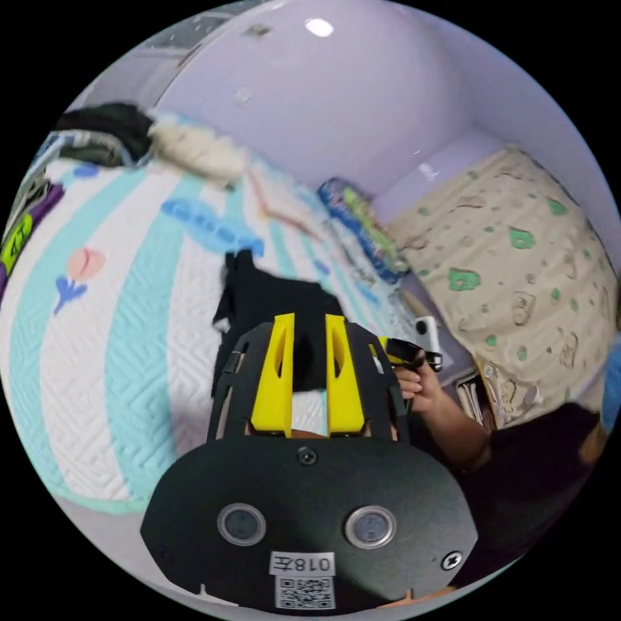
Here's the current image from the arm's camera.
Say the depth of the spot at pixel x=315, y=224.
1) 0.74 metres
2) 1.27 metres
2
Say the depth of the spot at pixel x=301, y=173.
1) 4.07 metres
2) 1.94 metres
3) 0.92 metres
2
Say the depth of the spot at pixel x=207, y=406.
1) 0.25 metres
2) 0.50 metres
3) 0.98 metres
1
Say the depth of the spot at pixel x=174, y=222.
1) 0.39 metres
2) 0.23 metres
1
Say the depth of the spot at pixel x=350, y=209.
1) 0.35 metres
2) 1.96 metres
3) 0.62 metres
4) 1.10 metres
2
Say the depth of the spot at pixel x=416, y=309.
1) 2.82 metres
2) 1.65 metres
2
